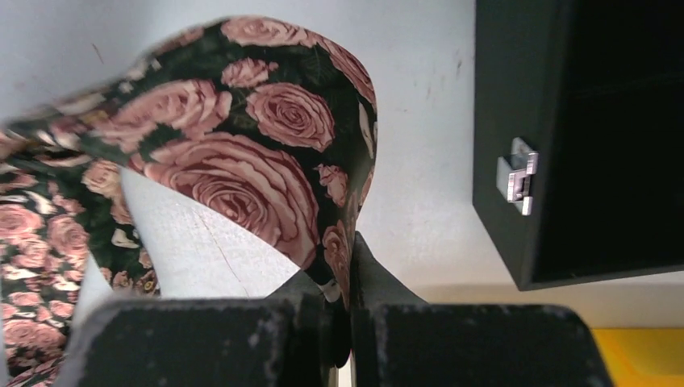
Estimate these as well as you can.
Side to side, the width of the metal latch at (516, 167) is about 1.5 cm.
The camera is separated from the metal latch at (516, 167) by 14.1 cm.
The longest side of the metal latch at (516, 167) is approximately 2.6 cm.
